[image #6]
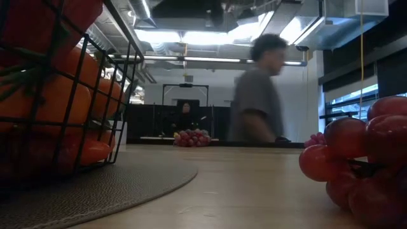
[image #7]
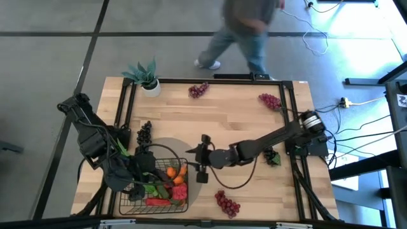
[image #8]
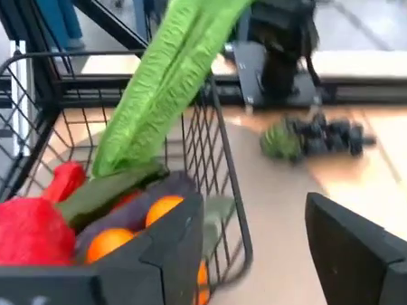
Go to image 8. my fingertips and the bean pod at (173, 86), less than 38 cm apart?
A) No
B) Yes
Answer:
B)
